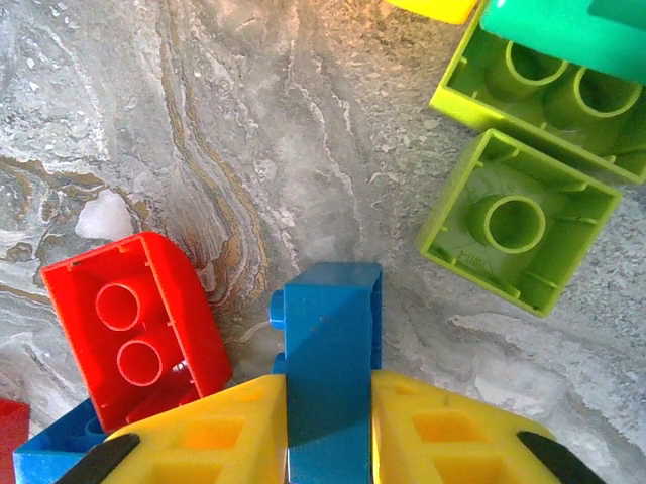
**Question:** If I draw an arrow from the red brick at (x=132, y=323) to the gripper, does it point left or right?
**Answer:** right

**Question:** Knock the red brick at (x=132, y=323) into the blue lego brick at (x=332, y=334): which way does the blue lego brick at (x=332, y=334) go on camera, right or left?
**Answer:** right

